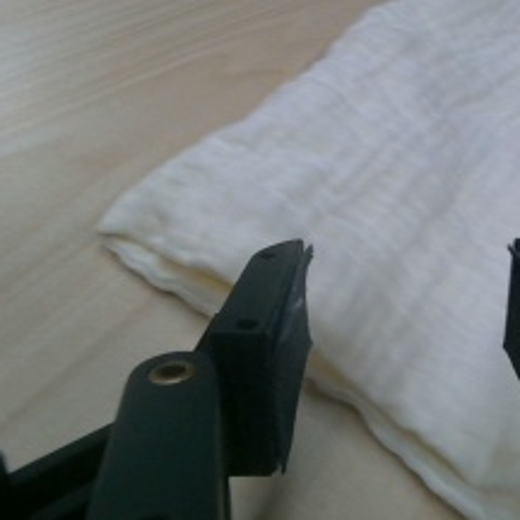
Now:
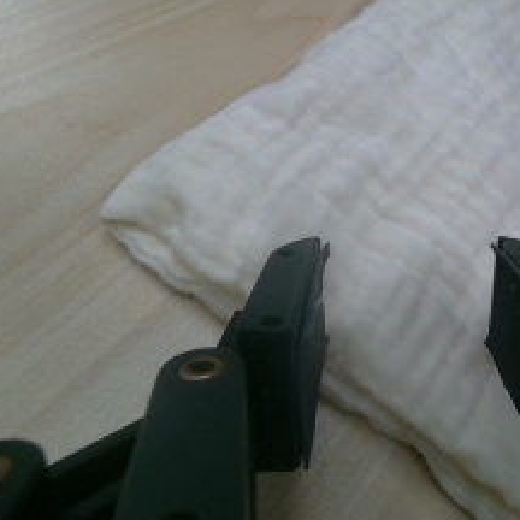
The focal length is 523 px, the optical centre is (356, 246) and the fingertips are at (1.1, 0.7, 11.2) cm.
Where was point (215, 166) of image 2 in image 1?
[192, 188]
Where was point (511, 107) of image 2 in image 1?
[435, 138]
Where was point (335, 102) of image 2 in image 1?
[288, 131]
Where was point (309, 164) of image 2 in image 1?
[269, 179]
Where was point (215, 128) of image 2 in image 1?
[190, 156]
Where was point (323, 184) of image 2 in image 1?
[282, 194]
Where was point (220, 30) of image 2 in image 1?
[195, 83]
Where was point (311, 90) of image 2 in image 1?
[268, 123]
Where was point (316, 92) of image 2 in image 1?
[272, 124]
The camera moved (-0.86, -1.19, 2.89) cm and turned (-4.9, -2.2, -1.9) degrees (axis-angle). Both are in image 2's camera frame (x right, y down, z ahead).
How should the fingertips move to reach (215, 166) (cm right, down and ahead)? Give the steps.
Match in image 1: (192, 188)
Lens distortion: small
Without the rotation = (192, 188) rotated by (4.9, 2.2, 1.9) degrees = (214, 138)
Shift in y = 138 - 166 = -28 px
Pixels from centre = 138 - 246 = -108 px
Depth = (focal length * move down - pixels from centre * move ahead) / shift = (523 * (-1.19) - (-108) * 2.89) / (-28) = (-622.37 - (-312.12)) / (-28) = -310.25 / (-28) = 11.1 cm
Right of the camera = (x - centre x) * depth / focal length = (215 - 356) * 11.1 / 523 = -3.0 cm
Down from the camera = (y - centre y) * depth / focal length = (166 - 246) * 11.1 / 523 = -1.7 cm
From the fingertips = (right, down, depth) - fingertips = (-3.0, -1.7, 11.1) - (1.1, 0.7, 11.2) = (-4.1, -2.4, -0.1) cm
Between the fingers? no
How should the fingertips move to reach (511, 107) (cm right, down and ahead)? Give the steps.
Match in image 1: (435, 138)
Lens distortion: small
Without the rotation = (435, 138) rotated by (4.9, 2.2, 1.9) degrees = (462, 93)
Shift in x = 462 - 511 = -49 px
Pixels from centre = 462 - 356 = 106 px
Depth = (focal length * move right - pixels from centre * move ahead) / shift = (523 * (-0.86) - 106 * 2.89) / (-49) = (-449.78 - 306.34) / (-49) = -756.12 / (-49) = 15.4 cm
Right of the camera = (x - centre x) * depth / focal length = (511 - 356) * 15.4 / 523 = 4.6 cm
Down from the camera = (y - centre y) * depth / focal length = (107 - 246) * 15.4 / 523 = -4.1 cm
From the fingertips = (right, down, depth) - fingertips = (4.6, -4.1, 15.4) - (1.1, 0.7, 11.2) = (3.5, -4.8, 4.2) cm
Between the fingers? no
